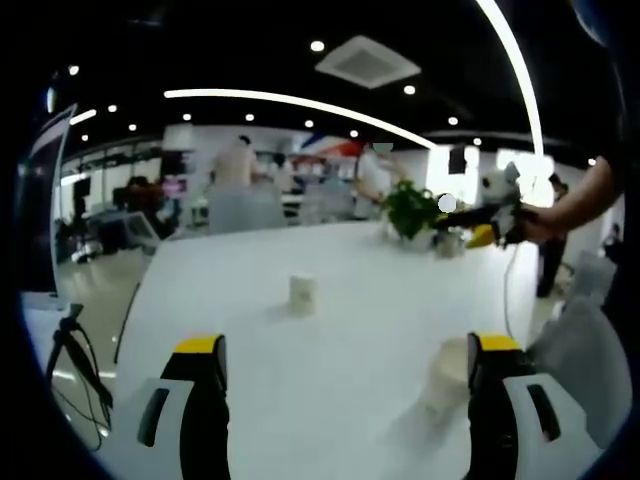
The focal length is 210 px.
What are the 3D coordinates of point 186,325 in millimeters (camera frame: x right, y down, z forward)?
(-306, 155, 312)

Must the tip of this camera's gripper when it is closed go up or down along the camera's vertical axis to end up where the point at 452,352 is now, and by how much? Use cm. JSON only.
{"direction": "down", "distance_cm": 6.4}

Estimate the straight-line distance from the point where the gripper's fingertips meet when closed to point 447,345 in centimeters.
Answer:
15.2

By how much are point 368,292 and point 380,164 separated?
1.435m

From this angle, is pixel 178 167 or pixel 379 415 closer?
pixel 379 415

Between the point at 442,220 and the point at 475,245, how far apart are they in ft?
0.400

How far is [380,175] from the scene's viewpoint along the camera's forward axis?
1.685m

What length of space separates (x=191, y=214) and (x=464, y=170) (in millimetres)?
3443

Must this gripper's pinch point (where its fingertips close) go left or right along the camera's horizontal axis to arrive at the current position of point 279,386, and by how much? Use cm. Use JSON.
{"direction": "left", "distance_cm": 8.4}

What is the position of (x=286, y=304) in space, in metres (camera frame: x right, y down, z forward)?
(-0.124, 0.128, 0.445)

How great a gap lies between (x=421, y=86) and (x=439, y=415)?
388.2cm

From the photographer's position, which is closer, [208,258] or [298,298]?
[298,298]

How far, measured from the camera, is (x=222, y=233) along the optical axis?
981 mm

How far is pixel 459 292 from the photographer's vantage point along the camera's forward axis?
534 mm

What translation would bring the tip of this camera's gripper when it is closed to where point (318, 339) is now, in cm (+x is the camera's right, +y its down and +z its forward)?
(-4.0, 11.2, 22.2)

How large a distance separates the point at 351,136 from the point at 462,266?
5.967 m

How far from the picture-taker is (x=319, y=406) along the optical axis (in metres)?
0.214

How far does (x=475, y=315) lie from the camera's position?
420 millimetres

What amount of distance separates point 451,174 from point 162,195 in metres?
3.651

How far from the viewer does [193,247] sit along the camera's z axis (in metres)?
0.751

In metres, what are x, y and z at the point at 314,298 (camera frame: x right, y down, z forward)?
(-0.057, 0.105, 0.417)

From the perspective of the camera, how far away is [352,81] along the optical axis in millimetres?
2180

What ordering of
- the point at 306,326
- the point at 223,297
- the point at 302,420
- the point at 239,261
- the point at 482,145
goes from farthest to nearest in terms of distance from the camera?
the point at 482,145, the point at 239,261, the point at 223,297, the point at 306,326, the point at 302,420

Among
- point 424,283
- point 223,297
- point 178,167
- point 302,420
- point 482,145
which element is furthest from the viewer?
point 482,145

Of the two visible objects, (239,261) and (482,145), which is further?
(482,145)

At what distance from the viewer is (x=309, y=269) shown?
0.646 m

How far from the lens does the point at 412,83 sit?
2560 millimetres
